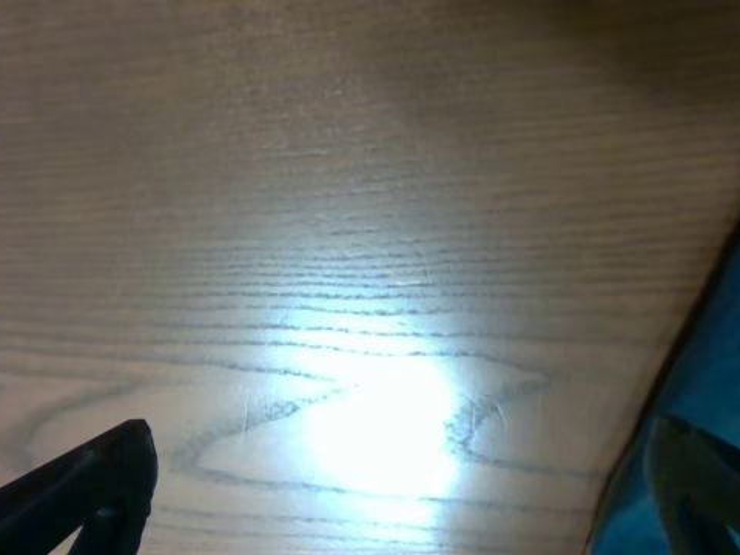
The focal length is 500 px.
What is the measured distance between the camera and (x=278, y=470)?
9.99 inches

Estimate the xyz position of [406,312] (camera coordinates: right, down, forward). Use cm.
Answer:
(1.6, 1.5, 21.9)

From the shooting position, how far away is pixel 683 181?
185mm

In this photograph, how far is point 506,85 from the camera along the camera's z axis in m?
0.186

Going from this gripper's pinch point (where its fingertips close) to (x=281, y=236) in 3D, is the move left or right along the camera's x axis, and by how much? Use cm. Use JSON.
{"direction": "left", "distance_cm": 4.3}

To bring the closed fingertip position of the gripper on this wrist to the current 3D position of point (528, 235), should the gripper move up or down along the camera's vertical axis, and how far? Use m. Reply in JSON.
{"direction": "up", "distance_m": 0.052}

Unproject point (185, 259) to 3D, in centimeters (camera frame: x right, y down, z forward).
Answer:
(-8.2, -0.8, 22.7)

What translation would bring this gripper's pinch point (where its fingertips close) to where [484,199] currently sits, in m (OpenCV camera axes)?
(0.042, -0.066, 0.104)

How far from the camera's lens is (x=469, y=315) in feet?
0.705

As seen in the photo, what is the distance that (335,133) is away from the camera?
201 mm

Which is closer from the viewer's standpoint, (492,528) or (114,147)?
(114,147)

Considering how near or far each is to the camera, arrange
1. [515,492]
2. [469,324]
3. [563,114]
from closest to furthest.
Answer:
[563,114] < [469,324] < [515,492]

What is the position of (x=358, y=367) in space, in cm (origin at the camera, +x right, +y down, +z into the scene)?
(-0.5, 4.1, 23.0)

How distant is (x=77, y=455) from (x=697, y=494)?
9.7 cm

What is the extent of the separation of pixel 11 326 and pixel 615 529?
29.7 centimetres

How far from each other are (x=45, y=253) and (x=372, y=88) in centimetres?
16.9

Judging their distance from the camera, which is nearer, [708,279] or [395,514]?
[708,279]

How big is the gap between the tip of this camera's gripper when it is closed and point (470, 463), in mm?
158

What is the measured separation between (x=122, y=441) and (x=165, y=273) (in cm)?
15.4

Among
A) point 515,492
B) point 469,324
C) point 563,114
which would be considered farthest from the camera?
point 515,492

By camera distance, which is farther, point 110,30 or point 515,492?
point 515,492

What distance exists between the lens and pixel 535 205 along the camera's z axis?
19.7 cm

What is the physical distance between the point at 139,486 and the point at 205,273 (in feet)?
0.470

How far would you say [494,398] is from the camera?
8.84 inches

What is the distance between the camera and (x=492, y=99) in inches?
7.39

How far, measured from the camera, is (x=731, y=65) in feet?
0.563

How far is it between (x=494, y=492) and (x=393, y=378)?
0.252ft
